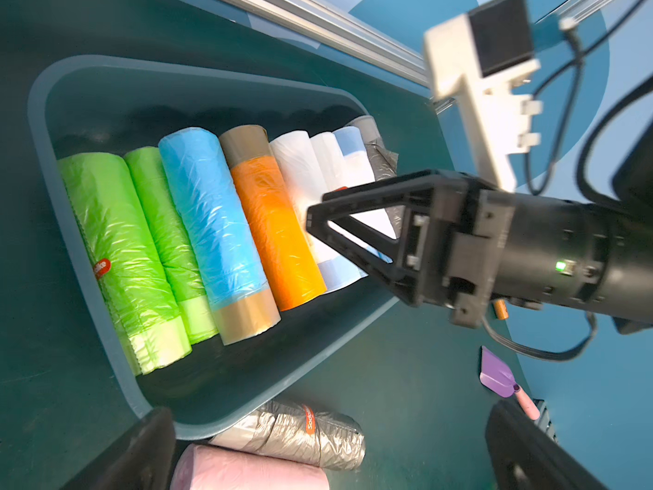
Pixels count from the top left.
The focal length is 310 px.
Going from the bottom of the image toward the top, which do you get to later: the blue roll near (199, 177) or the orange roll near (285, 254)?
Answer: the blue roll
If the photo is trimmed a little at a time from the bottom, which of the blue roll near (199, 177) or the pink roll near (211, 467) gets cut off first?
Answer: the pink roll
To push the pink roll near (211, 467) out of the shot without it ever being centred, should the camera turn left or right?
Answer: right
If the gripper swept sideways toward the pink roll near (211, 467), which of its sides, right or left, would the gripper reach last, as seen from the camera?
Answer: left
